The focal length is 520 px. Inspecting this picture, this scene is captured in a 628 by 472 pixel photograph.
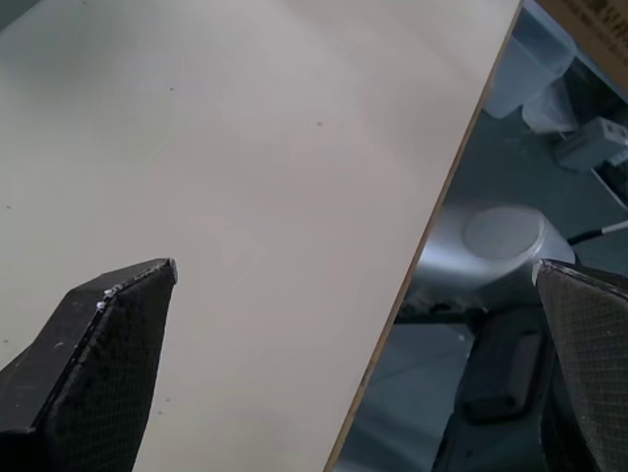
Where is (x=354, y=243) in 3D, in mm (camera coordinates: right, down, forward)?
(14, 2, 176)

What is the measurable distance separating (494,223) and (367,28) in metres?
0.224

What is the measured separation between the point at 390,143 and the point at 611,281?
13.1 cm

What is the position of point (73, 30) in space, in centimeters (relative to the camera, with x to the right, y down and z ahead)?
(-7.5, -6.4, 16.0)

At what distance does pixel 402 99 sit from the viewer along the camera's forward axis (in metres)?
0.220

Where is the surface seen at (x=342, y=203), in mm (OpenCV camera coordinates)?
(10, -11, 181)

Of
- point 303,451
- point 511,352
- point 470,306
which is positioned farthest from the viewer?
point 470,306

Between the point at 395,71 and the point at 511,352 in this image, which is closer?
the point at 395,71

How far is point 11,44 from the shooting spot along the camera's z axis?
0.148 meters

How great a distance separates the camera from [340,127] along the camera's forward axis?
7.69 inches

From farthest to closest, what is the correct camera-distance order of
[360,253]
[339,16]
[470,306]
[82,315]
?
[470,306] > [339,16] > [360,253] > [82,315]

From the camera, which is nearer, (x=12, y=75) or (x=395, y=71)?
(x=12, y=75)

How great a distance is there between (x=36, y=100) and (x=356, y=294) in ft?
0.364

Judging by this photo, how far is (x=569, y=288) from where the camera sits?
9.1 centimetres

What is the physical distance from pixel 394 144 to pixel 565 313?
12.5 cm

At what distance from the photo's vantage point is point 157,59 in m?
0.169

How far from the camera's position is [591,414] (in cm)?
8.2

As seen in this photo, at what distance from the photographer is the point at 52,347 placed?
0.066m

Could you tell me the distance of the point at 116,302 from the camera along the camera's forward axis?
74 mm

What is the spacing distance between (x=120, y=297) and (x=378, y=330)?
0.105m

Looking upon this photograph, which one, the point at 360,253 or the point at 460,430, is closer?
the point at 360,253

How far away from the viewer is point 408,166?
0.204 meters

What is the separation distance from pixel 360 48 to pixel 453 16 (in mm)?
79
